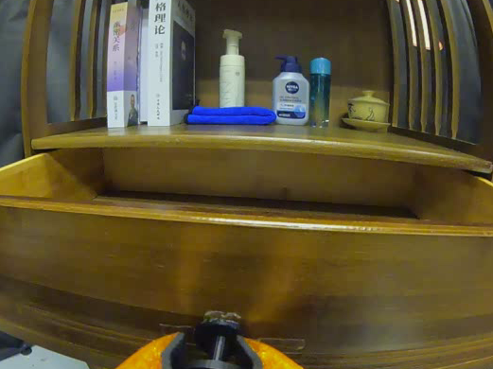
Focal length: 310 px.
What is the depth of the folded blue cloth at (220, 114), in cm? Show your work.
Physical span ≈ 13.3 cm
Opposite edges: (188, 114), (275, 116)
Apparent span = √((275 - 188)² + (116 - 114)²) = 87 px
Depth = focal length · physical span / apparent span = 310 · 13.3 / 87 = 47.4 cm
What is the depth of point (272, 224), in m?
0.12
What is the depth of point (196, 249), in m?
0.13
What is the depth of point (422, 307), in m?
0.13
